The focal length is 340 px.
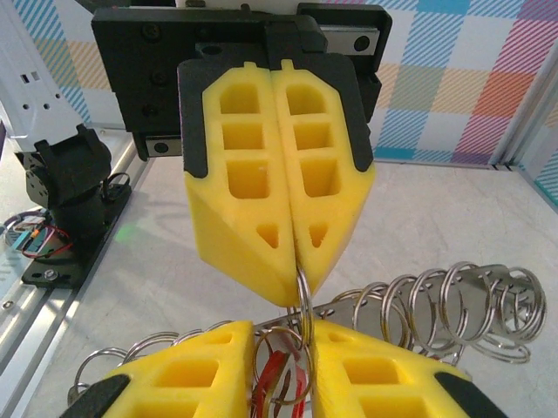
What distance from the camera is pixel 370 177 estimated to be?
91mm

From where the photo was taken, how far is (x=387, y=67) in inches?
25.07

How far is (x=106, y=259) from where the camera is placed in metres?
0.442

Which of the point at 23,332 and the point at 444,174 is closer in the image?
the point at 23,332

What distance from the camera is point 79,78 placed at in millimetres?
648

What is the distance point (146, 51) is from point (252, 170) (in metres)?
0.057

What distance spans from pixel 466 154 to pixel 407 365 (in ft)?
2.674

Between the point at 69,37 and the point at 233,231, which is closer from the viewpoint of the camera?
the point at 233,231

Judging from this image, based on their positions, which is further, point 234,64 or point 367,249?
point 367,249

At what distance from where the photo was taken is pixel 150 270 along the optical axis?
43.4 centimetres

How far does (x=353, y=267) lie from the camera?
0.459 metres

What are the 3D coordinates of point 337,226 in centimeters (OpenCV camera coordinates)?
(1.6, 0.4, 8.5)

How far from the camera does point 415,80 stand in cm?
65.2

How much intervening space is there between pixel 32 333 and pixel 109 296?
8.0cm

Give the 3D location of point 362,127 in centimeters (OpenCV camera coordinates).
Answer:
(2.4, -2.3, 9.5)

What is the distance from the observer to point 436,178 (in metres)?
0.637

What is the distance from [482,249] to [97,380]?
52.0 centimetres
